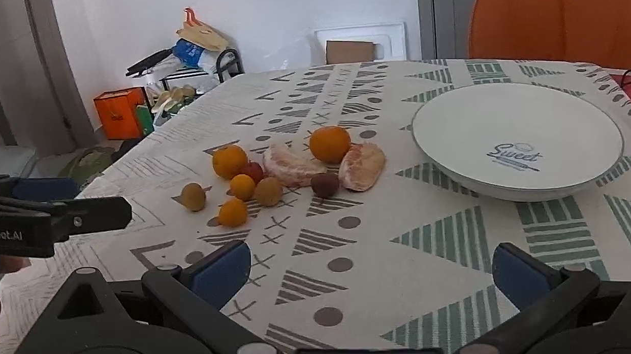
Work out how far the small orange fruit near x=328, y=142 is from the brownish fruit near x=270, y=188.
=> ~7.6 centimetres.
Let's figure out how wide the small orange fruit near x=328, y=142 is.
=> ~4.2 centimetres.
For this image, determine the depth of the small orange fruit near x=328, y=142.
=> ~37.1 centimetres.
